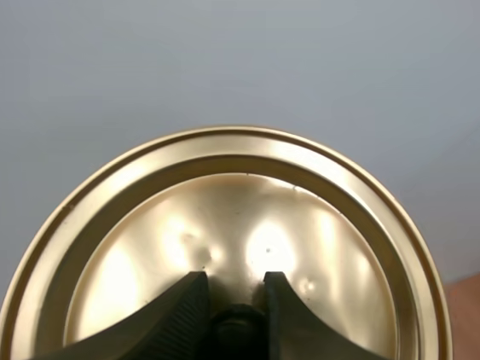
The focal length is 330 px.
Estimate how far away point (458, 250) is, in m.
0.571
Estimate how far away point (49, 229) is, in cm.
12.7
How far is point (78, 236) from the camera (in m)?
0.131
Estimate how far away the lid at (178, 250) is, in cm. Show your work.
Actual size ≈ 15.7 cm
Endpoints: (35, 237), (437, 275)
Size in pixels = √((437 - 35)² + (275 - 237)²) = 404 px
Distance = focal length · actual size / size in pixels = 330 · 15.7 / 404 = 12.8 cm
